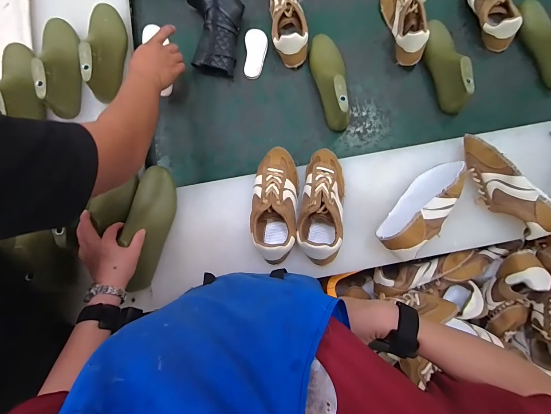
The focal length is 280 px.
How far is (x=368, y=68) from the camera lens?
73.8 centimetres

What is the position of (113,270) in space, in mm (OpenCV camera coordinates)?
(-265, 104, 461)

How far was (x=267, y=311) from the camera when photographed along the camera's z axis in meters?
0.284

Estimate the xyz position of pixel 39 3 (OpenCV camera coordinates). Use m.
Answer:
(-0.598, -0.515, 0.714)

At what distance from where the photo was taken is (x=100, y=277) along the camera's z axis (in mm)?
457

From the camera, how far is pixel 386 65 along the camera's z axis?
73.9 cm

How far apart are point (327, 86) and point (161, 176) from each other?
427 mm

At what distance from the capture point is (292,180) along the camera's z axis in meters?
0.587

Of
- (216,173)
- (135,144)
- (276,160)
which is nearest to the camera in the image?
(135,144)

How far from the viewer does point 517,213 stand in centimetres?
55.4

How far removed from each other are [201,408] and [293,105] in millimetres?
649

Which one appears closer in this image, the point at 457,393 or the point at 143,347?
the point at 143,347

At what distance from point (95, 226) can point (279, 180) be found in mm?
348

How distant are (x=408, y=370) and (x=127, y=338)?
58.7 cm

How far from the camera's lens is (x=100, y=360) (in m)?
0.212

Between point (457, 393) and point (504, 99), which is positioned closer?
point (457, 393)

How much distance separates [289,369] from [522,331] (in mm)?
737

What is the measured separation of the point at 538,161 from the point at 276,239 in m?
0.624

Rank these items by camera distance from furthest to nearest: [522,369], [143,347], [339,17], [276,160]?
1. [339,17]
2. [276,160]
3. [522,369]
4. [143,347]

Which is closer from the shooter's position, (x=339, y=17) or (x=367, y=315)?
(x=367, y=315)

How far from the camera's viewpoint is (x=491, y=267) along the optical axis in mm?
645

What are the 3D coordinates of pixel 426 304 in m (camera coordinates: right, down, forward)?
(0.322, 0.207, 0.601)

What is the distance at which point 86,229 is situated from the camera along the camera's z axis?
19.24 inches
